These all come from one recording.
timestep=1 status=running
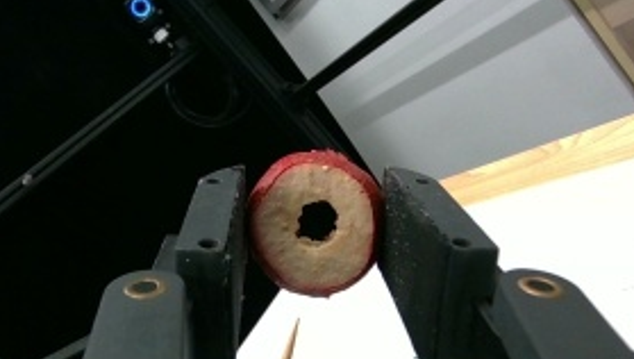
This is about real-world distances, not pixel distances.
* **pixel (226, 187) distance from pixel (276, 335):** 0.46 metres
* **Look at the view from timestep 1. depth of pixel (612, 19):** 1.34 metres
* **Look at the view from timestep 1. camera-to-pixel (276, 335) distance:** 0.53 metres
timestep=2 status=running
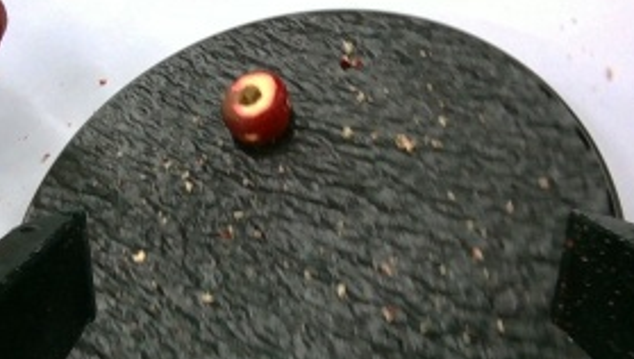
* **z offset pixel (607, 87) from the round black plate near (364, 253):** 0.03 metres
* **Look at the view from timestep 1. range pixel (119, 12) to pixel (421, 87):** 0.99 metres
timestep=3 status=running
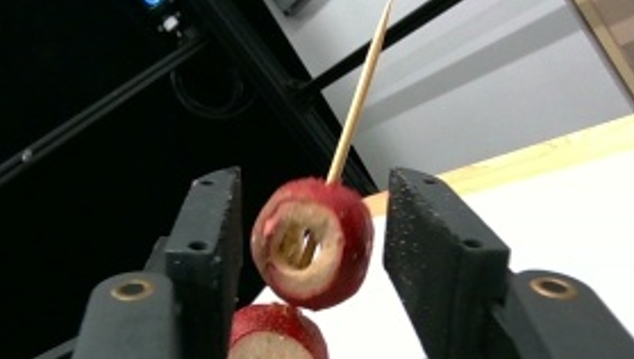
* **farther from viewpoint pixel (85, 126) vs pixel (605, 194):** pixel (85, 126)
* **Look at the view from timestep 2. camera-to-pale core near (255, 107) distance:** 0.19 metres
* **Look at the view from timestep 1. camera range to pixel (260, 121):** 1.66 metres
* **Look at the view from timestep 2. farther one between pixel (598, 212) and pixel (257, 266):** pixel (257, 266)
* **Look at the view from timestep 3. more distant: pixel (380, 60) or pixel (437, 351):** pixel (380, 60)
